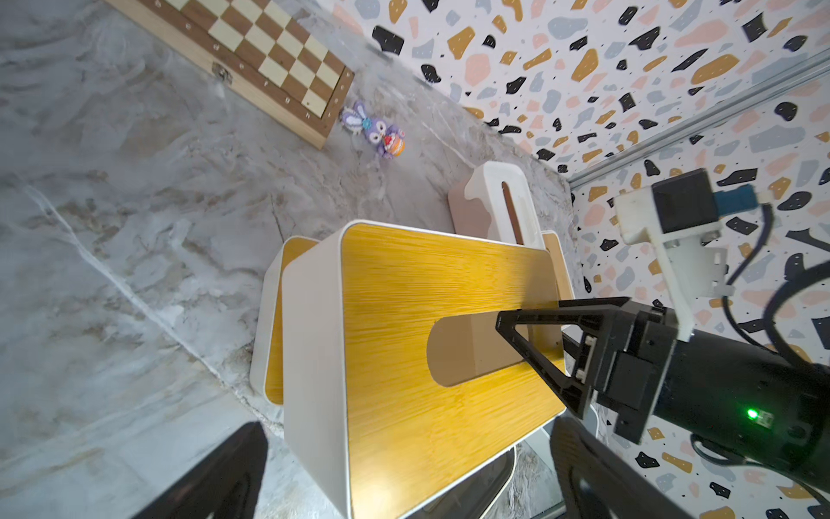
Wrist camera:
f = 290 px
Relative to my fingertips, how far to the side is the small purple toy at <374, 133> (centimetres)? A rough figure will do. Say it as you would aloud.
=> left five centimetres
Looking at this photo, what's the depth of the small purple toy at <374, 133> (centimetres)? A rough figure will do. Say it as you would aloud.
=> forty-two centimetres
How far do you have to raise or lower the gripper, in its own frame, to point straight at the small purple toy at <374, 133> (centimetres)? A rough figure will do. Say it as you would aloud.
=> up six centimetres
